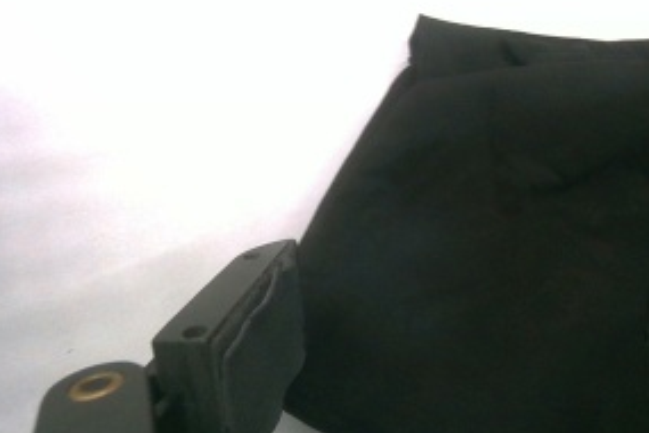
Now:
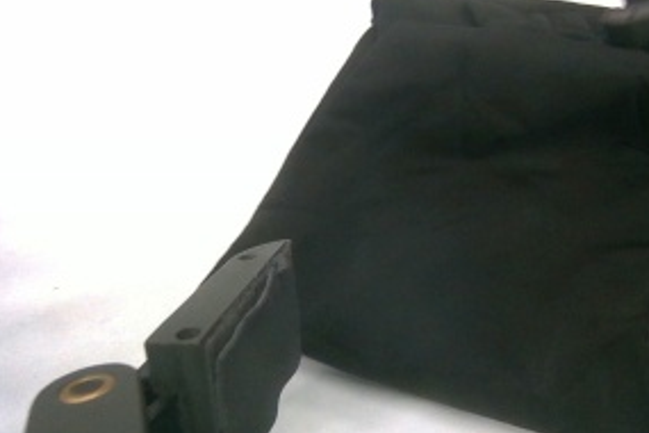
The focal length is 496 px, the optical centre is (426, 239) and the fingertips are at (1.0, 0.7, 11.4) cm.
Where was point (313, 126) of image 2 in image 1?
[339, 185]
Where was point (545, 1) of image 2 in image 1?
[586, 41]
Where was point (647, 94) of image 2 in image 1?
out of view
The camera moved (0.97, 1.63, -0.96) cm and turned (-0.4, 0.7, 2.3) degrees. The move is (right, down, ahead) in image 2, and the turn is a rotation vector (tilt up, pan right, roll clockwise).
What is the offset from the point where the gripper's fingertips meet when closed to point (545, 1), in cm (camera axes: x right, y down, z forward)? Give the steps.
Same point in image 1: (586, 41)
Lens distortion: small
Without the rotation = (586, 41) rotated by (0.4, -0.7, -2.3) degrees = (572, 32)
Shift in y = 32 - 1 = 31 px
Pixels from centre = 32 - 239 = -207 px
Depth = (focal length * move down - pixels from centre * move ahead) / shift = (496 * 1.63 - (-207) * (-0.96)) / 31 = (808.48 - 198.72) / 31 = 609.76 / 31 = 19.7 cm
Right of the camera = (x - centre x) * depth / focal length = (545 - 426) * 19.7 / 496 = 4.7 cm
Down from the camera = (y - centre y) * depth / focal length = (1 - 239) * 19.7 / 496 = -9.5 cm
Offset = (right, down, depth) - fingertips = (4.7, -9.5, 19.7) - (1.0, 0.7, 11.4) = (3.7, -10.2, 8.3) cm
If I closed now, would that point be between the fingertips? no
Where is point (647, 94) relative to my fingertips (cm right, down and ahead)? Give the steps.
Same point in image 1: out of view, so can't triangulate
Depth by eye ~ 18.4 cm
Right of the camera = (x - centre x) * depth / focal length = (647 - 426) * 18.4 / 496 = 8.2 cm
Down from the camera = (y - centre y) * depth / focal length = (94 - 239) * 18.4 / 496 = -5.4 cm
Offset = (right, down, depth) - fingertips = (8.2, -5.4, 18.4) - (1.0, 0.7, 11.4) = (7.2, -6.1, 7.0) cm
If I closed now, would that point be between the fingertips? no
